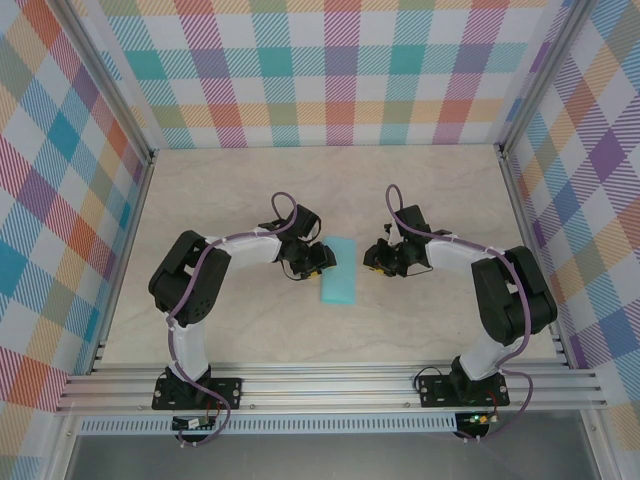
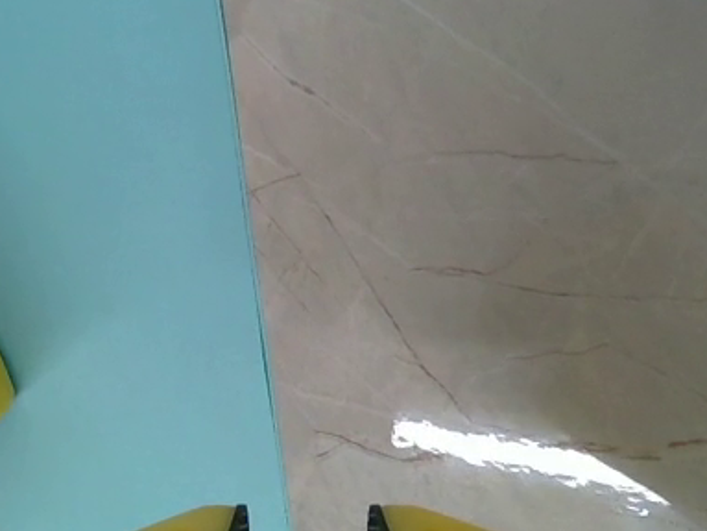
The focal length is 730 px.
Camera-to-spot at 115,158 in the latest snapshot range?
5.5 inches
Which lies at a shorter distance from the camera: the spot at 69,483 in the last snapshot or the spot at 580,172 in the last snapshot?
the spot at 580,172 in the last snapshot
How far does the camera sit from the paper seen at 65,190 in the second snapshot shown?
6.0 inches
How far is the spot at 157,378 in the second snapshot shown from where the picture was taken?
6.0 inches
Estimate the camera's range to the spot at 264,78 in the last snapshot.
4.5 inches
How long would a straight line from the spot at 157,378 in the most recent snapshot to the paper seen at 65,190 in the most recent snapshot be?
1.8 inches
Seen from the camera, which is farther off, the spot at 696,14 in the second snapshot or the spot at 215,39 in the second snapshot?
the spot at 215,39 in the second snapshot
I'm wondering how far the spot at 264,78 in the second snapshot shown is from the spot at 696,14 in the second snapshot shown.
2.4 inches
